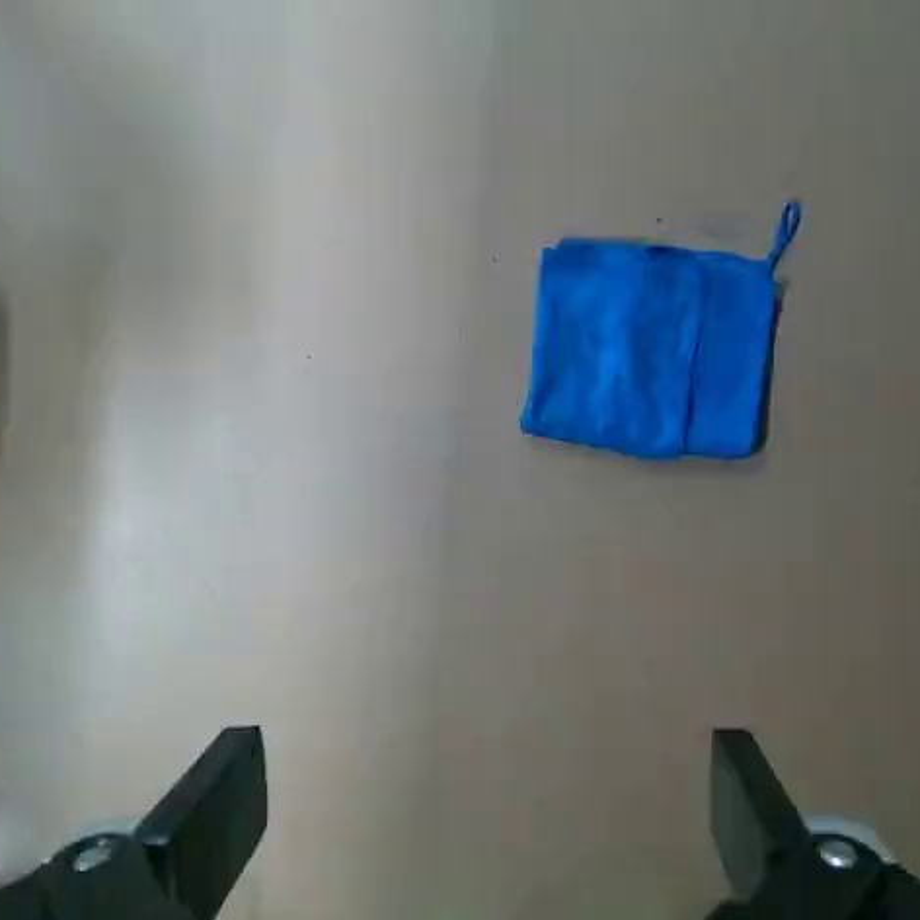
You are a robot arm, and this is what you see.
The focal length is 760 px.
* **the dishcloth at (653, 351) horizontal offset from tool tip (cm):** right by 9
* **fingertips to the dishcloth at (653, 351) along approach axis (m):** 0.41
